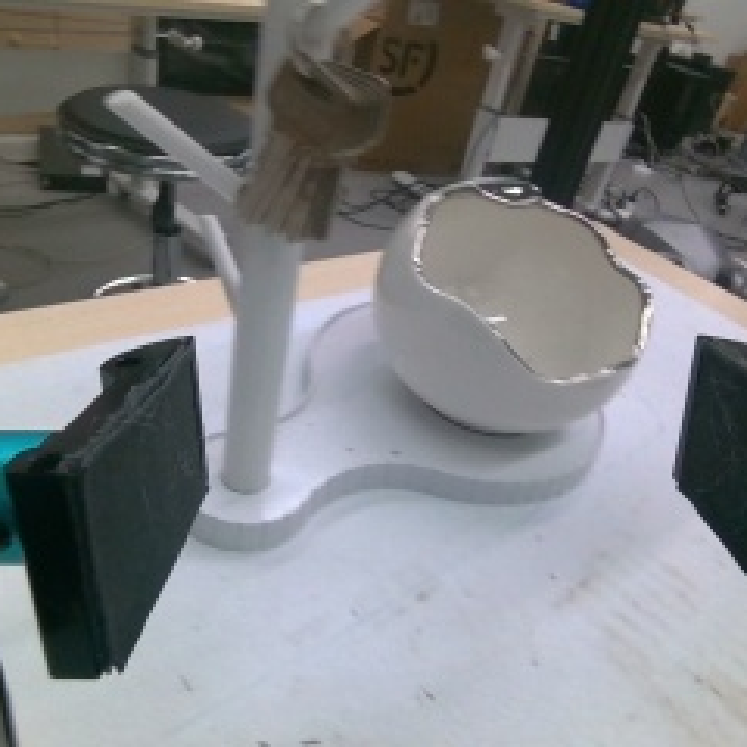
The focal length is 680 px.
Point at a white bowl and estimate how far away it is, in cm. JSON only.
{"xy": [512, 309], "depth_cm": 38.5}
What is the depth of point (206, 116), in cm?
109.4
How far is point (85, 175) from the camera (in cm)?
196.3
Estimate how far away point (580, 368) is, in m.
0.35
